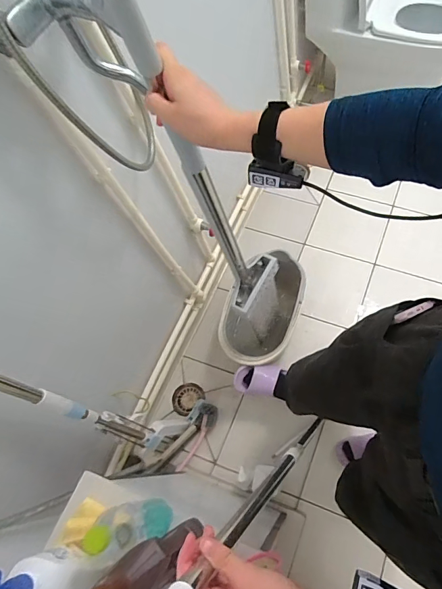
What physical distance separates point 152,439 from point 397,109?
111.8 centimetres

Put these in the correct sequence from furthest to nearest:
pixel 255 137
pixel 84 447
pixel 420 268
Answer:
1. pixel 420 268
2. pixel 84 447
3. pixel 255 137

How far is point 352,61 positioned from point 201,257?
105.8cm

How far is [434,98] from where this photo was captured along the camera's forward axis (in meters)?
0.303

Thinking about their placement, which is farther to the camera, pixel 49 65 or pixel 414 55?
pixel 414 55

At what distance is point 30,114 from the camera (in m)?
0.769

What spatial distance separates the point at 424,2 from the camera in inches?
56.53

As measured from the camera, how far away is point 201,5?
5.246ft

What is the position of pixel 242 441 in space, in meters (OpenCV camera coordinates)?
(0.103, 0.531, 1.377)

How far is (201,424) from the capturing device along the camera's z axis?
4.489 feet

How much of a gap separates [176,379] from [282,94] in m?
1.285

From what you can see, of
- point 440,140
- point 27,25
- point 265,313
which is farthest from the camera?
point 265,313

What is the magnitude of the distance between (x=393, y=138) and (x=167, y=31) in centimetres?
168.9

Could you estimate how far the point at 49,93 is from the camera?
616 millimetres

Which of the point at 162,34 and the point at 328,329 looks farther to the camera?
the point at 162,34

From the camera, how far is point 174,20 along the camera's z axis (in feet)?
5.432

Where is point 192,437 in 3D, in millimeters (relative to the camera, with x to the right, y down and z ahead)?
(-74, 495, 1356)

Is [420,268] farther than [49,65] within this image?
Yes

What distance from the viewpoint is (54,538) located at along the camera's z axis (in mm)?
714

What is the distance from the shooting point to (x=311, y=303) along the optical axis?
1.480 m

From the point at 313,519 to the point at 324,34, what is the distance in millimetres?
1847

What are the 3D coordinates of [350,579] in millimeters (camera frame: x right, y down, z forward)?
(415, 884, 1108)

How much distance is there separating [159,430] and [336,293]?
0.816 meters
